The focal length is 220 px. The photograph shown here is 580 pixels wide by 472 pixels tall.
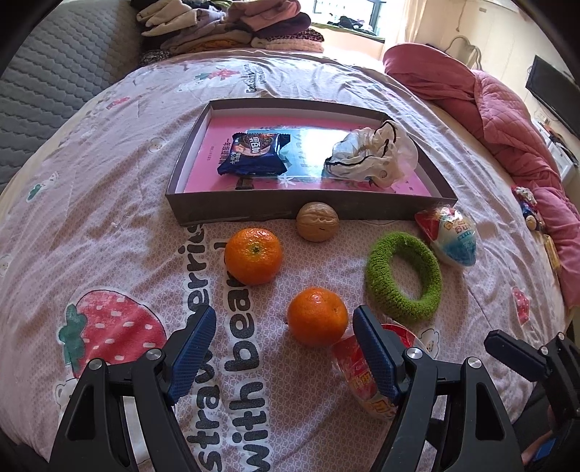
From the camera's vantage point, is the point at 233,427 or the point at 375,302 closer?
the point at 233,427

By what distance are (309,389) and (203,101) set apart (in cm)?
44.6

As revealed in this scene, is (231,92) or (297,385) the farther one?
(231,92)

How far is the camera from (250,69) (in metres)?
0.45

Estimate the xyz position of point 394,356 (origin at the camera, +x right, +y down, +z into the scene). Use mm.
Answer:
(41, 41, 71)

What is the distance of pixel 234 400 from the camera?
0.377ft

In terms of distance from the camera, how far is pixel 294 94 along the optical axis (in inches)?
14.85

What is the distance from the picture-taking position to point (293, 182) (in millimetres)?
220

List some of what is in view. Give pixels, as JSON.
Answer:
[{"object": "fuzzy green ring", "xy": [404, 278]}]

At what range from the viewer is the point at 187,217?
180mm

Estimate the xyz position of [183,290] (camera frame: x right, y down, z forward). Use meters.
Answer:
(-0.075, 0.030, 0.148)

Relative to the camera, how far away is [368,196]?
182 millimetres

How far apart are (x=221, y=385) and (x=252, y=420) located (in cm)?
3.1

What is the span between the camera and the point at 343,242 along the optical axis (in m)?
0.18

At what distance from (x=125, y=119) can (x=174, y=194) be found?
0.32 meters

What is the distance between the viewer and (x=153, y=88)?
1.225ft

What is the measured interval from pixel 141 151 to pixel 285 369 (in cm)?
29.9

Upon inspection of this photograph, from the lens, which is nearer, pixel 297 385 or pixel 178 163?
pixel 297 385
